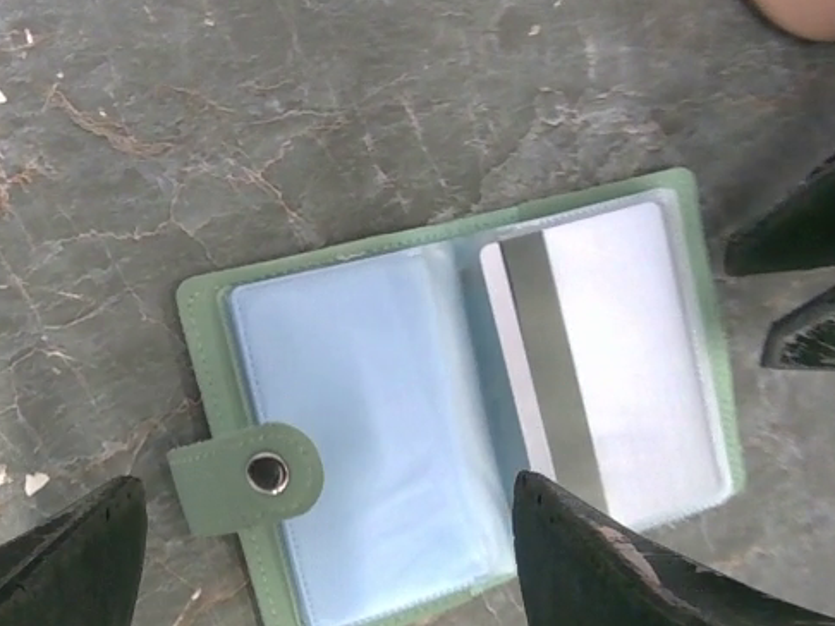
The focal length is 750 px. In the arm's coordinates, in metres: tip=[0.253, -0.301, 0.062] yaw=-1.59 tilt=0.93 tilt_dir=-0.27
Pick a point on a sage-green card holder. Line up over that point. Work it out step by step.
Sage-green card holder: pixel (438, 356)
Where the gripper would land: (306, 487)
Gap right in the picture ≈ 0.042 m
Gap up in the picture ≈ 0.031 m
Picture right, in the arm's axes = (cos(yaw), sin(yaw)) = (cos(-1.59), sin(-1.59)) = (-0.019, -1.000)
Picture up, in the arm's axes = (-sin(yaw), cos(yaw)) = (1.000, -0.019)
Move = gap right · picture right + gap up · picture up = 0.042 · (-0.019, -1.000) + 0.031 · (1.000, -0.019) = (0.030, -0.043) m
Goal = tip + move = (0.253, -0.301) + (0.030, -0.043) = (0.283, -0.344) m
Length of the move = √(0.030² + (-0.043)²) = 0.052 m
Lined up before moving (within 0.02 m)? 0.052 ≥ 0.02, so no
